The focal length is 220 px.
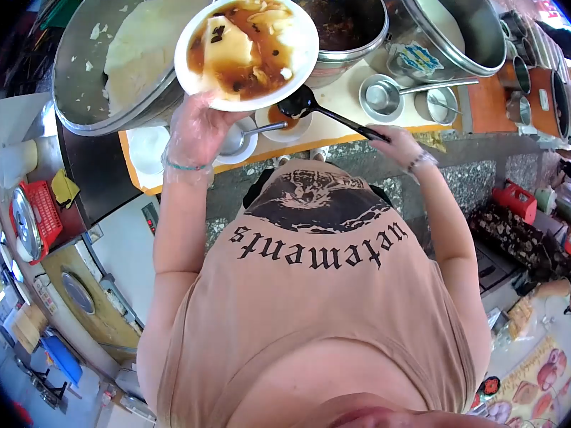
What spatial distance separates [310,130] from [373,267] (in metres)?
0.564

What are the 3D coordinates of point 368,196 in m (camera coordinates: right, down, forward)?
(0.108, -0.023, 0.274)

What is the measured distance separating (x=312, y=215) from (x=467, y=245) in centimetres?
30.6

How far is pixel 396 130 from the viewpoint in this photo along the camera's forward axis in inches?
14.64

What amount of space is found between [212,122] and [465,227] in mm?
448

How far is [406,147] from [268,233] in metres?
0.314

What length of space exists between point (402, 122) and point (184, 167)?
79.8cm

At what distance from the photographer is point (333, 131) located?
2.251ft

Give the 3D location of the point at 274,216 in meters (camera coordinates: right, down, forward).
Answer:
(-0.013, 0.003, 0.248)

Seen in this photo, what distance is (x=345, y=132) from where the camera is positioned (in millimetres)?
694

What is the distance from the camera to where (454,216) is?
0.314m

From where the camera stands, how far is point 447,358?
5.00 inches

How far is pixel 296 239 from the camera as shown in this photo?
22.3 cm

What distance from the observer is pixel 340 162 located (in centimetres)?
133.7

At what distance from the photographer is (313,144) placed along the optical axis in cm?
71.5

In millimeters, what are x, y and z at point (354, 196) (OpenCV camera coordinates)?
(89, -23, 273)

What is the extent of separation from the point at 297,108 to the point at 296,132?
0.587 ft

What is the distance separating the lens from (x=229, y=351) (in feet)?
0.484
